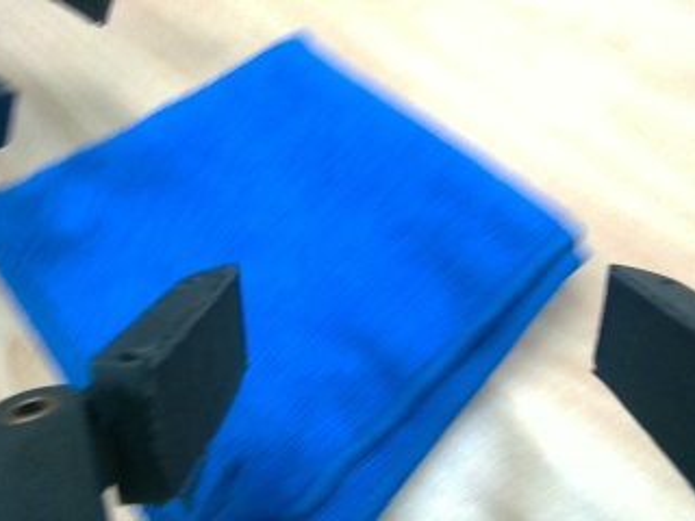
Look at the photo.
The surface at (33, 113) is farther from the camera than the surface at (79, 187) by 0.054 metres.
Of the surface at (389, 27) and the surface at (129, 218), the lower depth value goes to the surface at (129, 218).
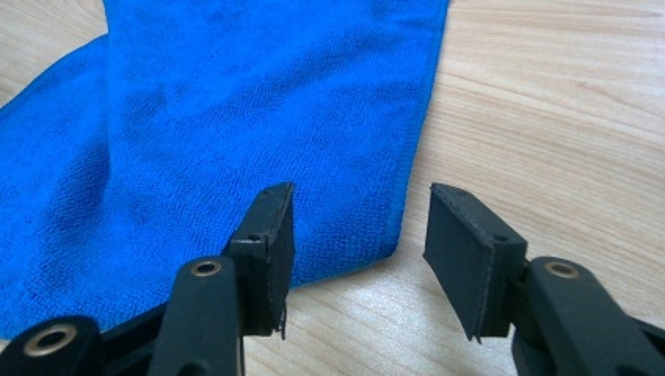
The surface at (162, 206) is farther from the camera than the surface at (614, 218) by 0.036 metres.
Of the surface at (425, 141) and the surface at (261, 351), the lower depth value goes to the surface at (261, 351).
